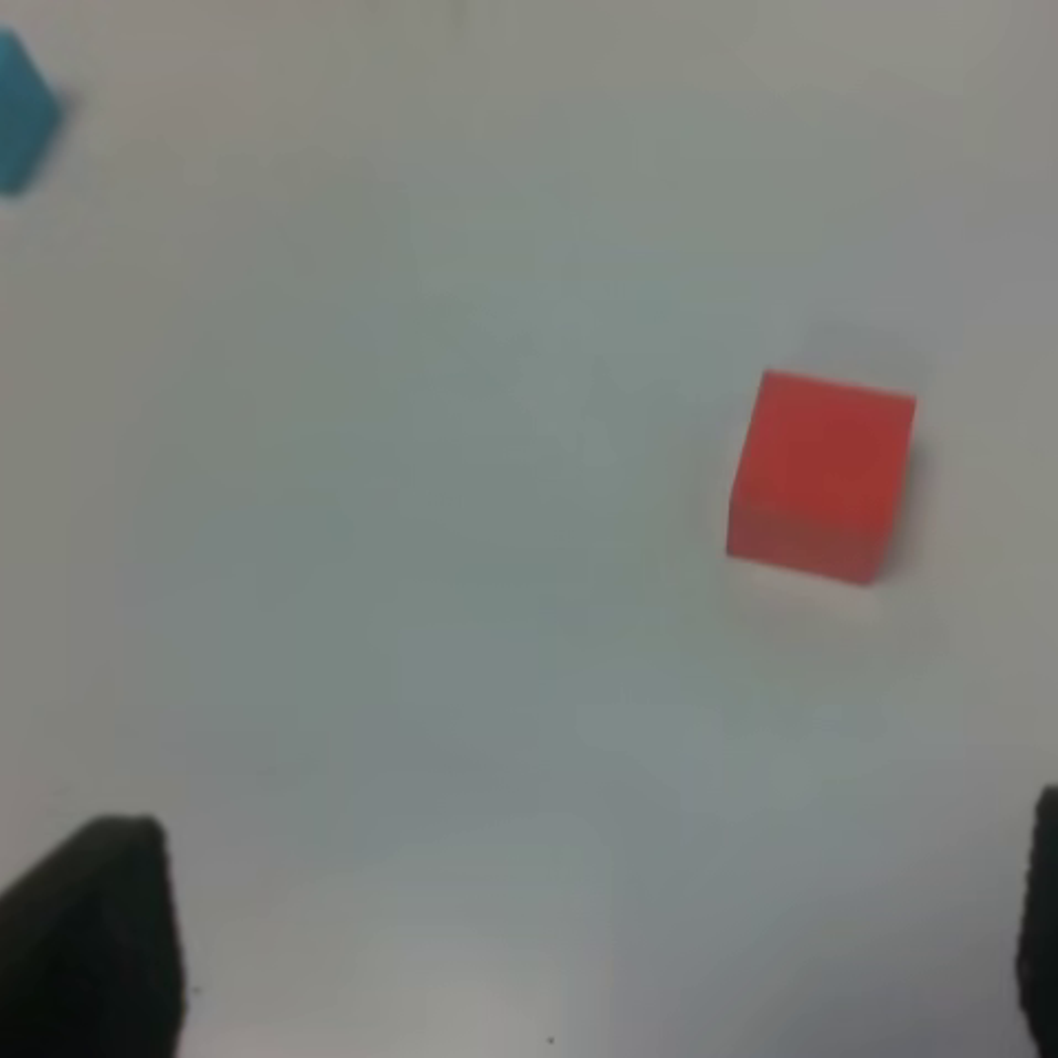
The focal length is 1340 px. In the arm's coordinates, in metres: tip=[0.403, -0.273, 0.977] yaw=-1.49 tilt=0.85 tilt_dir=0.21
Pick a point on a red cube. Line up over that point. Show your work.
Red cube: at (816, 495)
Going straight down, the gripper lands at: (655, 1053)
Gap right in the picture ≈ 0.044 m
Gap up in the picture ≈ 0.120 m
Picture right, in the arm's axes = (cos(yaw), sin(yaw)) = (cos(-1.49), sin(-1.49)) = (0.081, -0.997)
Picture up, in the arm's axes = (-sin(yaw), cos(yaw)) = (0.997, 0.081)
Move = gap right * picture right + gap up * picture up = 0.044 * (0.081, -0.997) + 0.120 * (0.997, 0.081) = (0.123, -0.034) m
New position = tip + move = (0.403, -0.273) + (0.123, -0.034) = (0.526, -0.307) m
Distance to move = sqrt(0.123^2 + (-0.034)^2) = 0.128 m
Already lined up (within 0.02 m)? 0.128 >= 0.02, so no
